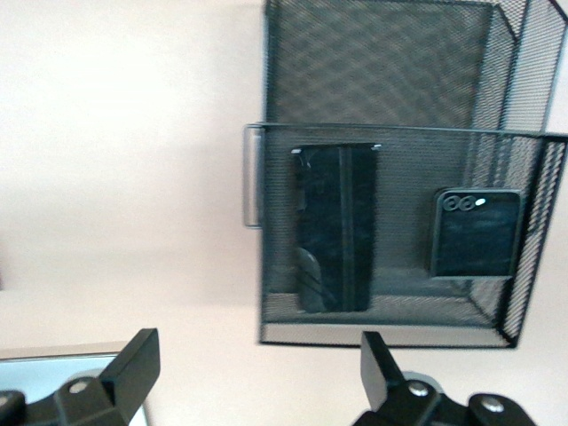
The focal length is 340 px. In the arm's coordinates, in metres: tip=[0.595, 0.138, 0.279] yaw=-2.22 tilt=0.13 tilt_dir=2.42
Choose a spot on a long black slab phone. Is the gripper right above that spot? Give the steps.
Long black slab phone: pixel (333, 226)
Spot straight below the gripper: (273, 239)
Error right in the picture ≈ 0.053 m
Error up in the picture ≈ 0.013 m
Picture right, in the arm's axes = (cos(yaw), sin(yaw)) = (cos(-2.22), sin(-2.22)) = (-0.605, -0.797)
Picture up, in the arm's axes = (-sin(yaw), cos(yaw)) = (0.797, -0.605)
Move = error right × picture right + error up × picture up = 0.053 × (-0.605, -0.797) + 0.013 × (0.797, -0.605) = (-0.022, -0.050) m
Goal = tip + move = (0.595, 0.138) + (-0.022, -0.050) = (0.573, 0.088) m
Distance to move = √((-0.022)² + (-0.050)²) = 0.055 m
Lined up (within 0.02 m)? 0.055 ≥ 0.02, so no
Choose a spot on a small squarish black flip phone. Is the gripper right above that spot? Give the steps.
Small squarish black flip phone: pixel (475, 232)
Spot straight below the gripper: (273, 239)
Error right in the picture ≈ 0.182 m
Error up in the picture ≈ 0.005 m
Picture right, in the arm's axes = (cos(yaw), sin(yaw)) = (cos(-2.22), sin(-2.22)) = (-0.605, -0.797)
Picture up, in the arm's axes = (-sin(yaw), cos(yaw)) = (0.797, -0.605)
Move = error right × picture right + error up × picture up = 0.182 × (-0.605, -0.797) + 0.005 × (0.797, -0.605) = (-0.106, -0.148) m
Goal = tip + move = (0.595, 0.138) + (-0.106, -0.148) = (0.489, -0.010) m
Distance to move = √((-0.106)² + (-0.148)²) = 0.182 m
Lined up (within 0.02 m)? 0.182 ≥ 0.02, so no
